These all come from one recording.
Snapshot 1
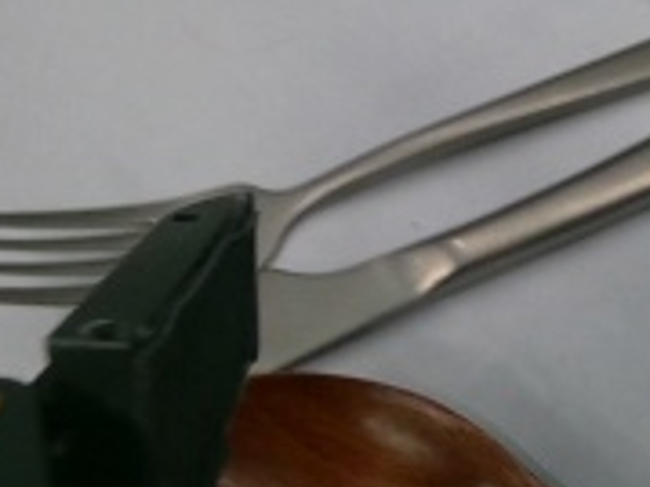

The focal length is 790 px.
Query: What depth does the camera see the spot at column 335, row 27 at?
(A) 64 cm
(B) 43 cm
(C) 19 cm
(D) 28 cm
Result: (C)
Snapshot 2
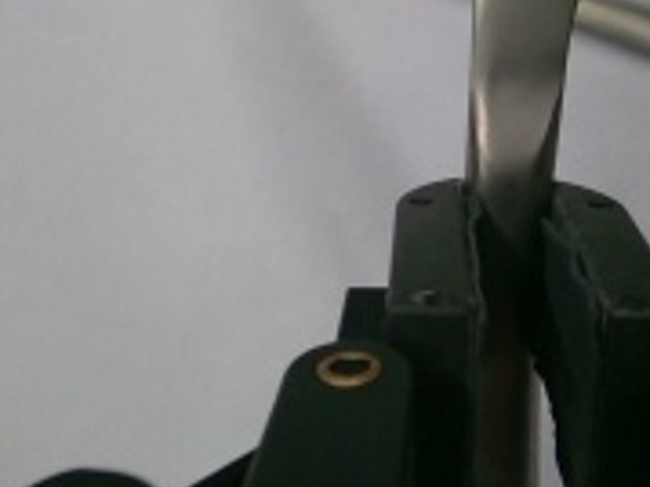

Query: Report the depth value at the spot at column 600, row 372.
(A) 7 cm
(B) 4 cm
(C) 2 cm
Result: (A)
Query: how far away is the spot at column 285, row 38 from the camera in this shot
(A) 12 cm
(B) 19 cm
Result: (B)
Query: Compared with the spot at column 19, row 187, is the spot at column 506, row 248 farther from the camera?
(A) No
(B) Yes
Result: (A)
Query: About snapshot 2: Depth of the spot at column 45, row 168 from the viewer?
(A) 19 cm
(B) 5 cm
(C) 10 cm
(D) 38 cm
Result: (A)
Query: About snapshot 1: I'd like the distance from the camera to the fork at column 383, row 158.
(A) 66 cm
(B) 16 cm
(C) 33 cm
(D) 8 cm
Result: (B)
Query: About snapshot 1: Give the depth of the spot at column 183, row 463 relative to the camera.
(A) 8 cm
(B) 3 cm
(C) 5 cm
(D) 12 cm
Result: (A)
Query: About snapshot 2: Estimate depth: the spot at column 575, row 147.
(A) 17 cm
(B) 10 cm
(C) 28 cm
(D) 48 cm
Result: (A)
